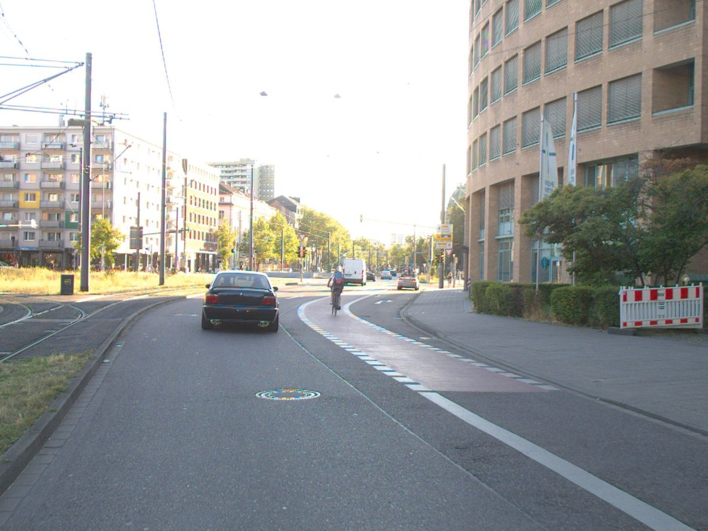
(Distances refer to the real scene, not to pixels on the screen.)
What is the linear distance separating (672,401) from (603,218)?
12594mm

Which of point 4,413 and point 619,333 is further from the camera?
point 619,333

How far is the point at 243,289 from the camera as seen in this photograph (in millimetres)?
17943

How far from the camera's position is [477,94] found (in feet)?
189

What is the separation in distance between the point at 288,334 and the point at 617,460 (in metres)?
12.2

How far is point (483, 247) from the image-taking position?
186ft

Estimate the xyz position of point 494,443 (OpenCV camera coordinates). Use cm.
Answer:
(121, 146, 689)

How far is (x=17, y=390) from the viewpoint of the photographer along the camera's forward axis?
8.63m

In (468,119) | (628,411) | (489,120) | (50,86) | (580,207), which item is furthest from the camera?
(468,119)

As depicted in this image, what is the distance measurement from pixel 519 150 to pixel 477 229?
11507 mm

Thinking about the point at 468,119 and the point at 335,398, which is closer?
the point at 335,398

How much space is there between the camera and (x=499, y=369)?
41.3 ft

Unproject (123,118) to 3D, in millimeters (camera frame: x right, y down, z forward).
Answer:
(-7068, -4291, 24198)

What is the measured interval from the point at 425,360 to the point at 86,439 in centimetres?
742

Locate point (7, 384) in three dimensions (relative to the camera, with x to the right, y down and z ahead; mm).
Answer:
(-3963, 1294, 9022)

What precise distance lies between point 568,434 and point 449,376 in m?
3.89

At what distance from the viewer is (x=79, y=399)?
8.81 m

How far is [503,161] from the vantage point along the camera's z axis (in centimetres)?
4907

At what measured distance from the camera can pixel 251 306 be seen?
17992 millimetres

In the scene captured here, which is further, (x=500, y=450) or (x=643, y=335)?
(x=643, y=335)

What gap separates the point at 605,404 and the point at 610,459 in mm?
3130

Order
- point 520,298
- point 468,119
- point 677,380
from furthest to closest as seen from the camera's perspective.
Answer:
point 468,119 > point 520,298 > point 677,380

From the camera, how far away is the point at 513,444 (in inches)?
272
